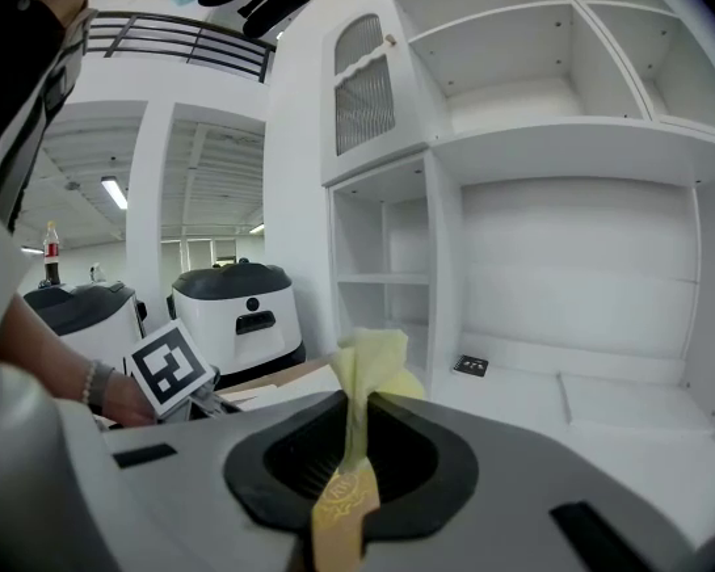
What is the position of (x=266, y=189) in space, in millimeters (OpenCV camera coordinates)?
(-707, -763, 1417)

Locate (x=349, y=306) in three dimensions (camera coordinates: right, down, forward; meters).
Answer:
(-0.023, 0.058, 0.567)

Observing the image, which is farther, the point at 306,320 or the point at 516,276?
the point at 306,320

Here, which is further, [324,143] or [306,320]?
[306,320]

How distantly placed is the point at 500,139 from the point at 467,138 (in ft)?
0.20

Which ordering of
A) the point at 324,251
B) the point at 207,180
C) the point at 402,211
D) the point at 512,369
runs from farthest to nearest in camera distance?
the point at 207,180 → the point at 324,251 → the point at 402,211 → the point at 512,369

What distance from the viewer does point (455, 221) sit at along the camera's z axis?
0.44m

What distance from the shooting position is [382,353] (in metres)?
0.10

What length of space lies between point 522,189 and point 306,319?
3.838 ft

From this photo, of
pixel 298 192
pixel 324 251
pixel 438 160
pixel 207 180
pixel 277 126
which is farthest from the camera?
pixel 207 180

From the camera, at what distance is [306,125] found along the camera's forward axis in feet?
3.28

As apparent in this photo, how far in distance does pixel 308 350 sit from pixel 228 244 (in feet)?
13.73

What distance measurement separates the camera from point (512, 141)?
25.5 centimetres

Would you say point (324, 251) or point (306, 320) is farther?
point (306, 320)

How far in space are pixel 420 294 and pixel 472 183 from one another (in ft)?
1.21

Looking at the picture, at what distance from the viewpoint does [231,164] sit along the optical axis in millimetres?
2266

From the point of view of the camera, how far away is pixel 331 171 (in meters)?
0.48

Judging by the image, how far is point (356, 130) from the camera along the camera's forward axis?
0.41 meters

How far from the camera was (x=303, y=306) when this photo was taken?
1.19m

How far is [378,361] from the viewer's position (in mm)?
102

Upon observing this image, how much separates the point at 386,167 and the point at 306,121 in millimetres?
1024

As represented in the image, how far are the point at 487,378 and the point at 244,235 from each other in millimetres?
5190

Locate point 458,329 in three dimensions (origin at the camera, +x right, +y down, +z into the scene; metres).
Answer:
(0.277, 0.118, 0.501)
